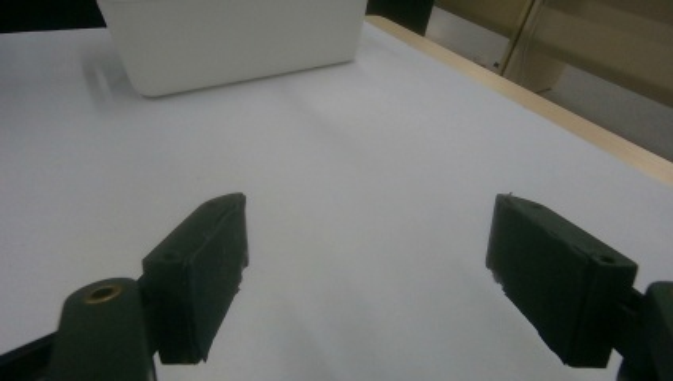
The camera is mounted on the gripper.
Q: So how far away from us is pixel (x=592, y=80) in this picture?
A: 201.0 centimetres.
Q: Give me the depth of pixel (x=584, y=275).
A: 6.9 centimetres.
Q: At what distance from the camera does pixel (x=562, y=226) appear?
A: 8.0 centimetres.
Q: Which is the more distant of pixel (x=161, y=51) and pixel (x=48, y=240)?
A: Pixel (x=161, y=51).
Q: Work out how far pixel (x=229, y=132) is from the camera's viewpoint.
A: 30.6 centimetres.
